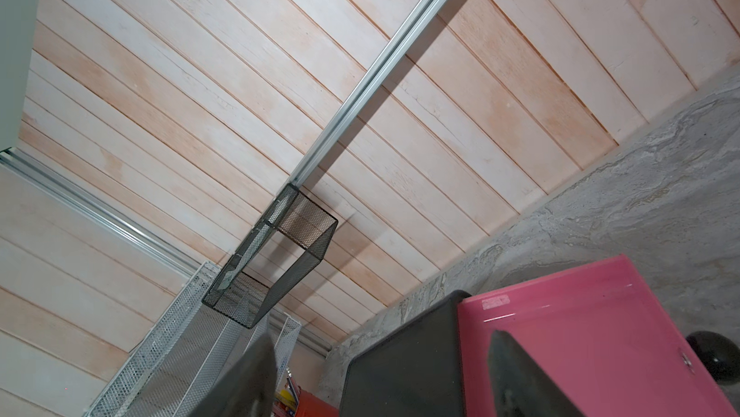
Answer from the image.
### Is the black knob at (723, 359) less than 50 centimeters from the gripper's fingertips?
Yes

